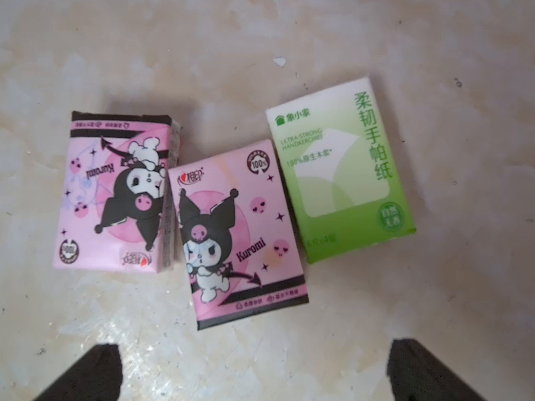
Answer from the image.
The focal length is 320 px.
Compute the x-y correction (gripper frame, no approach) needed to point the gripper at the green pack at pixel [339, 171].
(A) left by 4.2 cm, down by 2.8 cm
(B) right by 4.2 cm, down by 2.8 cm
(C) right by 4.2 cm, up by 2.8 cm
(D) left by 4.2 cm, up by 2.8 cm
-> (C)
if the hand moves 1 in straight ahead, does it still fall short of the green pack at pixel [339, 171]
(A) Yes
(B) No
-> (A)
